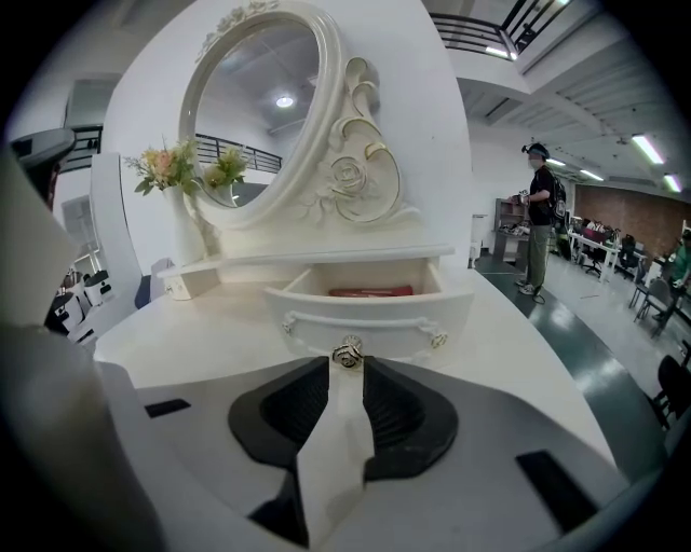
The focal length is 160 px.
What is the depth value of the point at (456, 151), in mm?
219mm
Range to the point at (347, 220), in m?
0.28m
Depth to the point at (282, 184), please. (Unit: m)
0.26m
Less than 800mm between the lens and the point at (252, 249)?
Yes
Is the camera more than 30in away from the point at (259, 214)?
No
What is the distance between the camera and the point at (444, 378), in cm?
7cm
